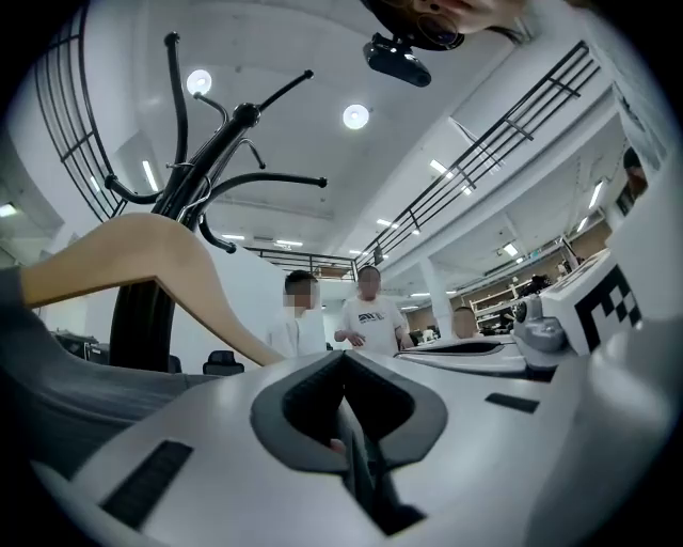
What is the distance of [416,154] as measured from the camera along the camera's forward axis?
11.731ft

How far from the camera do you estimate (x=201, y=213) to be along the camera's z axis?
156 millimetres

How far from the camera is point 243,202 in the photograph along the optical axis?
15.554ft

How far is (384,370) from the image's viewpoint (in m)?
0.075

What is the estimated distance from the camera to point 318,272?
15.860 ft

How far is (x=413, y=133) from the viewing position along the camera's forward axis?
3.196m

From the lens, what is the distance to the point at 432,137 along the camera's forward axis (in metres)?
3.073

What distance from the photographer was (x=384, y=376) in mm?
70

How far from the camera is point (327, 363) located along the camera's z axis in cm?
8.5
